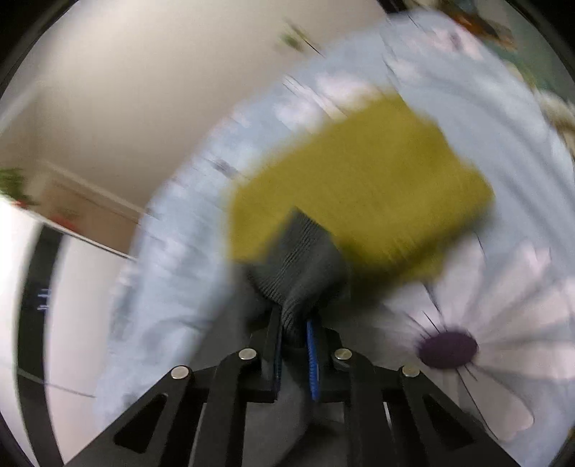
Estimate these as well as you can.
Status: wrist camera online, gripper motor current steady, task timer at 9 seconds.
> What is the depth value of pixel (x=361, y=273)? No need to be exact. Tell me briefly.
Maybe 0.15 metres.
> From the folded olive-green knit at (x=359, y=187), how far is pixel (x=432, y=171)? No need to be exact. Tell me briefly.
Roughly 0.06 metres.
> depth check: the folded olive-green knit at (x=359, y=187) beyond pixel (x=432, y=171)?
yes
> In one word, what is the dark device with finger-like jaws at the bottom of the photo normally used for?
Grasping
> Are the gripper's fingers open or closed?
closed or nearly closed
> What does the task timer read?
9 seconds
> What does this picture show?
A dark gripper with finger-like jaws is in front of a folded olive-yellow cloth item lying on a pale blue-grey fabric with a white and dark purple flower-like print.
